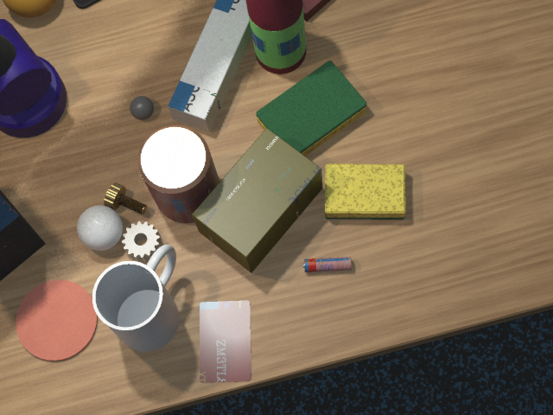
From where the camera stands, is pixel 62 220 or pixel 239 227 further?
pixel 62 220

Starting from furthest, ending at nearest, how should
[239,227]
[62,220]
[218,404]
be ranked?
[218,404] > [62,220] > [239,227]

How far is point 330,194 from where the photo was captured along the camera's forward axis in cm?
117.1

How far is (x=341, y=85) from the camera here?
1.210 meters

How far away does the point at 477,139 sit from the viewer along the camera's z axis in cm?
120.6

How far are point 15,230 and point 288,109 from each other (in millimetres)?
321

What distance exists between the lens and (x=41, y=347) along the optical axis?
1.160m

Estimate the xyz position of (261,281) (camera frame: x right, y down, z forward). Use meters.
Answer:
(-0.016, 0.079, 1.172)

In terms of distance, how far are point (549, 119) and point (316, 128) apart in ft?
0.846

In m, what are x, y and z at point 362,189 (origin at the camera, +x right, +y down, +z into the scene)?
(0.092, -0.019, 1.171)

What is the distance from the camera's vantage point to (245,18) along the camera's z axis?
122.6cm

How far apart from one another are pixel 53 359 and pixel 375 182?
390 millimetres

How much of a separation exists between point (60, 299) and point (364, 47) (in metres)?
0.441

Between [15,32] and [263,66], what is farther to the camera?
[263,66]

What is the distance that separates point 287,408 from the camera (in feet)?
6.039

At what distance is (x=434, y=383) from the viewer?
183.8cm

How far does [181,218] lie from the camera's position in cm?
117.5
